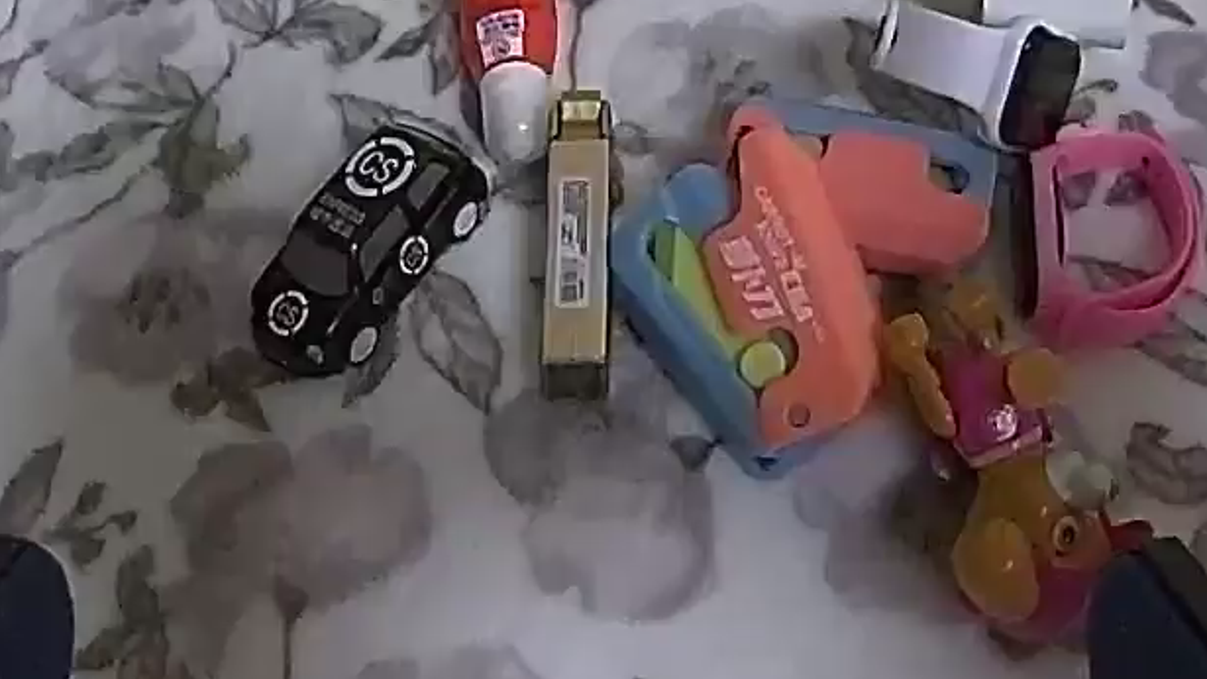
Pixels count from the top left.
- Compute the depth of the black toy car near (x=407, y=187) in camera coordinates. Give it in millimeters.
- The black toy car near (x=407, y=187) sits about 302 mm away.
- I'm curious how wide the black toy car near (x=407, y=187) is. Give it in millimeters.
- I'd estimate 34 mm.
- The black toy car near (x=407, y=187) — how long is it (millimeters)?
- About 74 mm, I think.
